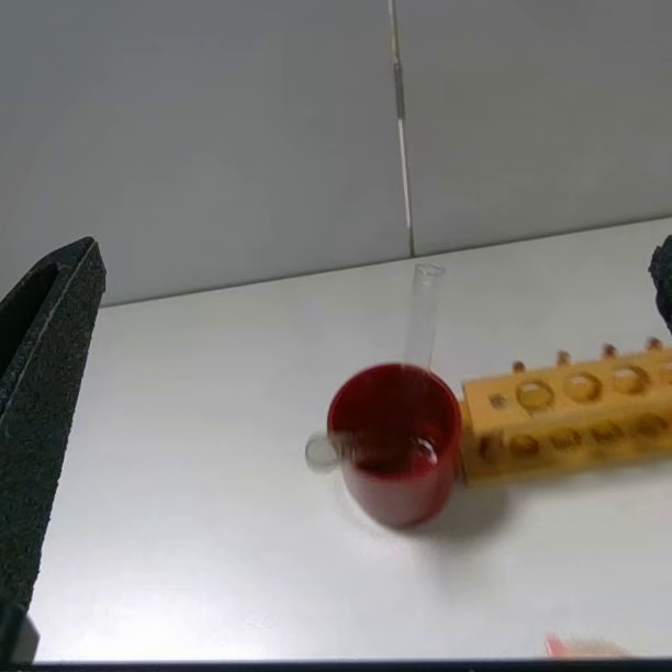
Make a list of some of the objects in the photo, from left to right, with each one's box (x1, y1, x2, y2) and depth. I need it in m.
red cup: [327, 363, 461, 527], 0.500 m
clear test tube: [403, 262, 445, 370], 0.585 m

